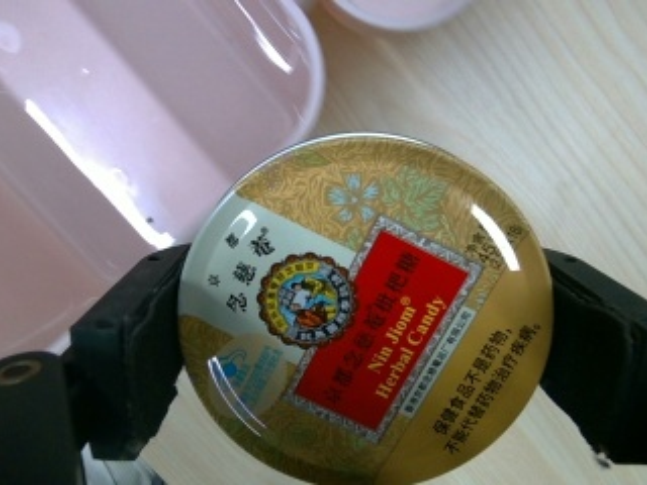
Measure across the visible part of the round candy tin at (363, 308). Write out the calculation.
Real size ≈ 6.1 cm
Opposite edges: (180, 308), (550, 308)
Apparent size = 550 − 180 = 370 px
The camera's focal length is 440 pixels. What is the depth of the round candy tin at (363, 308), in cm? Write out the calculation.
Distance from the camera = focal length × real size ÷ apparent size = 440 × 6.1 ÷ 370 = 7.3 cm
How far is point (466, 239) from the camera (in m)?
0.07
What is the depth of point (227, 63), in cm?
22.9
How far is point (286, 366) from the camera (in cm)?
7.4
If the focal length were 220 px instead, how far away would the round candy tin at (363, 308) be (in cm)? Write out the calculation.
Distance from the camera = focal length × real size ÷ apparent size = 220 × 6.1 ÷ 370 = 3.6 cm
